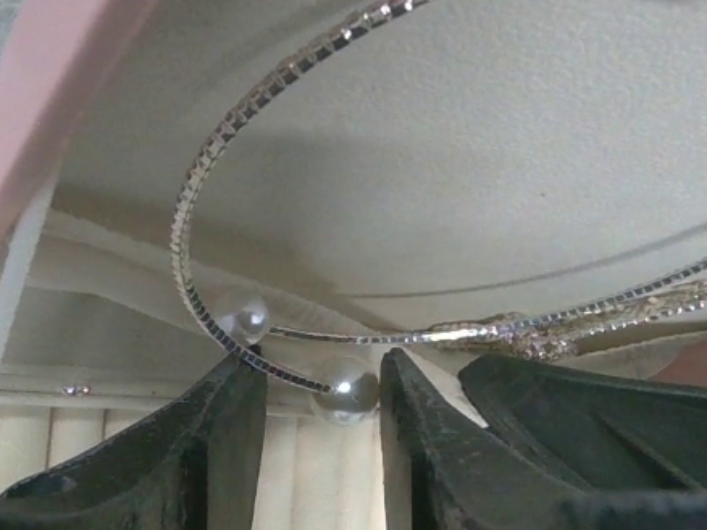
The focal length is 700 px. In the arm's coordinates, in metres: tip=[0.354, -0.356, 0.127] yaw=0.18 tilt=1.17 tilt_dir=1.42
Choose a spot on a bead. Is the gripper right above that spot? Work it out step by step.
Bead: at (239, 309)
Spot straight below the gripper: (281, 365)
Offset right in the picture ≈ -0.020 m
Offset up in the picture ≈ 0.010 m
Picture right, in the arm's axes = (cos(yaw), sin(yaw)) = (cos(0.18), sin(0.18)) = (0.984, 0.179)
Picture up, in the arm's axes = (-sin(yaw), cos(yaw)) = (-0.179, 0.984)
Move = offset right * picture right + offset up * picture up = -0.020 * (0.984, 0.179) + 0.010 * (-0.179, 0.984) = (-0.021, 0.006) m
Goal = tip + move = (0.354, -0.356) + (-0.021, 0.006) = (0.333, -0.350) m
Distance to move = sqrt((-0.021)^2 + 0.006^2) = 0.022 m
Lined up (within 0.02 m)? 0.022 >= 0.02, so no
